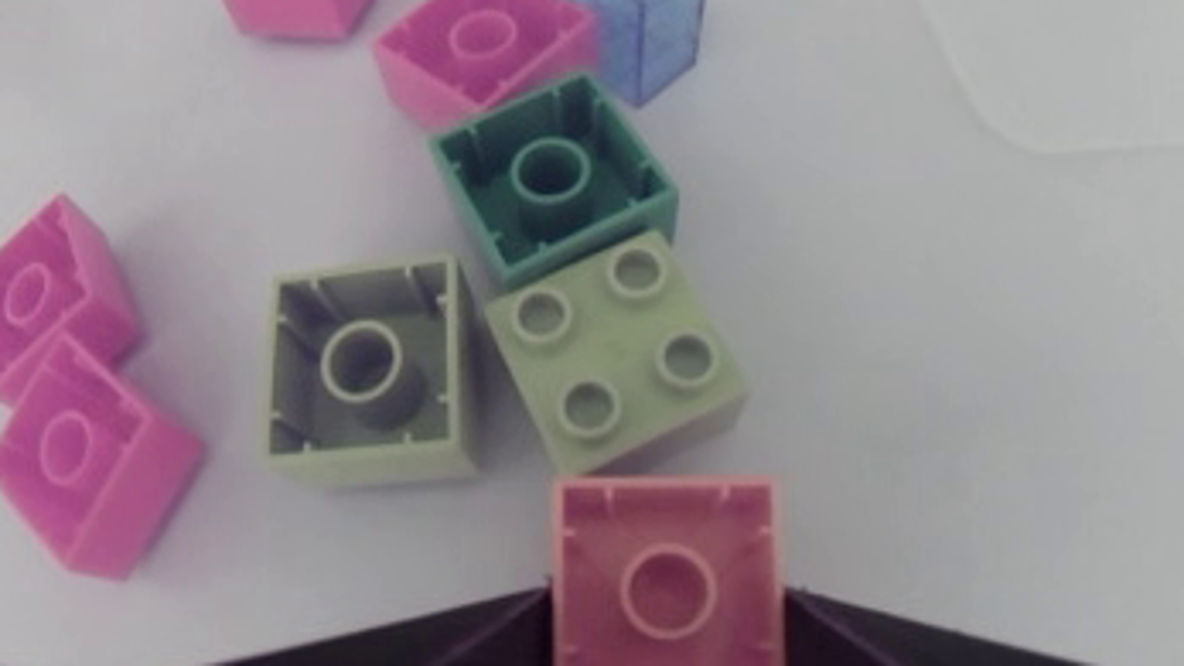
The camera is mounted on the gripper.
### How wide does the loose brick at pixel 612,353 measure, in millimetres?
30 mm.

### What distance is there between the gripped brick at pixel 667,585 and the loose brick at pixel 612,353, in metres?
0.044 m.

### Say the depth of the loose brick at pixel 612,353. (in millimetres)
116 mm.

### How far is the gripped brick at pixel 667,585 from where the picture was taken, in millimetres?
133 mm.

